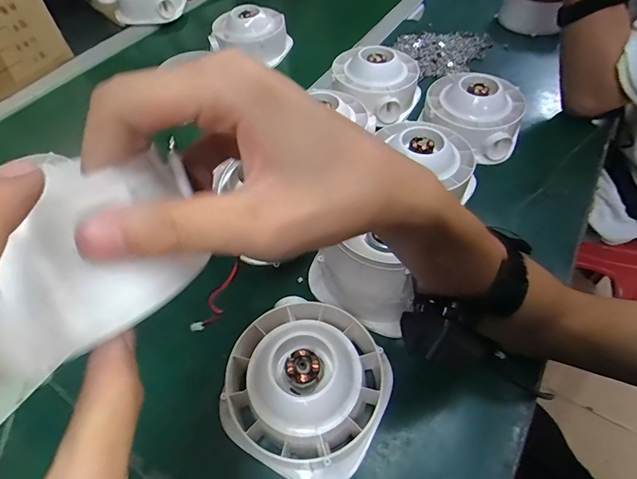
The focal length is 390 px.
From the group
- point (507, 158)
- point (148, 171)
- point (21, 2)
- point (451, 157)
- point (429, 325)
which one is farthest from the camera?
point (21, 2)

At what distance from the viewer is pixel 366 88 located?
0.563 m

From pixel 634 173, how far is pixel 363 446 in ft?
2.055

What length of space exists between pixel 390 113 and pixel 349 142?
0.457 meters

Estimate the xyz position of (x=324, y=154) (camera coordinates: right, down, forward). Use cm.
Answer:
(0.2, -3.2, 14.6)

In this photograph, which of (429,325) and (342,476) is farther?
(429,325)

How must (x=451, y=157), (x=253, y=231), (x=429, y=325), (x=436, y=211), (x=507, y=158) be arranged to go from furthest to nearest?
(x=507, y=158) > (x=451, y=157) > (x=429, y=325) > (x=436, y=211) > (x=253, y=231)

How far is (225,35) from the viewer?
68.5cm

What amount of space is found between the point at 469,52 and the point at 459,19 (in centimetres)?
20.9

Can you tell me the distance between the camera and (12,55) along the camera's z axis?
634mm

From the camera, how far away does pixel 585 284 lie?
117.8cm

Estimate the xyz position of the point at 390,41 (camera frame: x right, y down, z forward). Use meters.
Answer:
(0.136, -0.371, 0.730)

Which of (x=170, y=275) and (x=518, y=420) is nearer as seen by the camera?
(x=170, y=275)

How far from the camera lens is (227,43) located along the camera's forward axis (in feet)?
2.278

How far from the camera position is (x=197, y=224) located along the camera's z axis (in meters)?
0.129

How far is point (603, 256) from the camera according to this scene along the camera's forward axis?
2.612 ft

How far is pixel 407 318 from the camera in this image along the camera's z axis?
15.75 inches

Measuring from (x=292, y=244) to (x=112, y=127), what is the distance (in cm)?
7.1

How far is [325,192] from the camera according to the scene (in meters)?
0.144

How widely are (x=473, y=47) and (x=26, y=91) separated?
77.8cm

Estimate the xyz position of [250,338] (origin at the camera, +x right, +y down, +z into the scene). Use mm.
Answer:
(-60, 87, 344)

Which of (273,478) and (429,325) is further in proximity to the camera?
(429,325)

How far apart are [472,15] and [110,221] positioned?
2.918 ft
